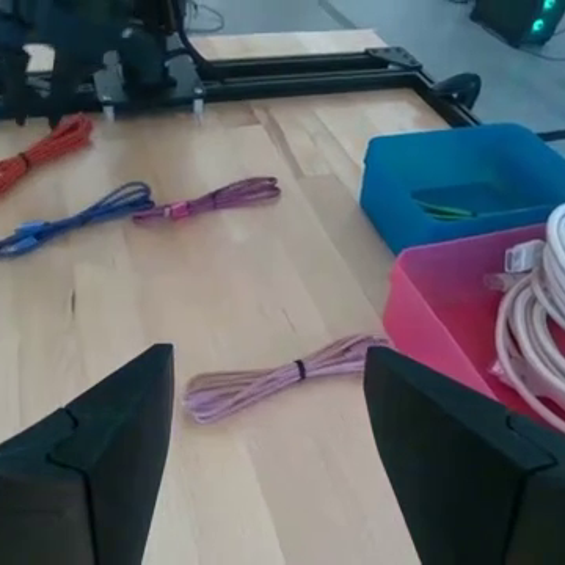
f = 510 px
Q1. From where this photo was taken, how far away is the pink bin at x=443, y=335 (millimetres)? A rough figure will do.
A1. 334

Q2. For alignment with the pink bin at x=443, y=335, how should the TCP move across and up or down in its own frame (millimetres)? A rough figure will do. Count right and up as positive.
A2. [130, -96]

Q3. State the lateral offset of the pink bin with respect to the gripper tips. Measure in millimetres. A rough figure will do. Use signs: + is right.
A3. 130

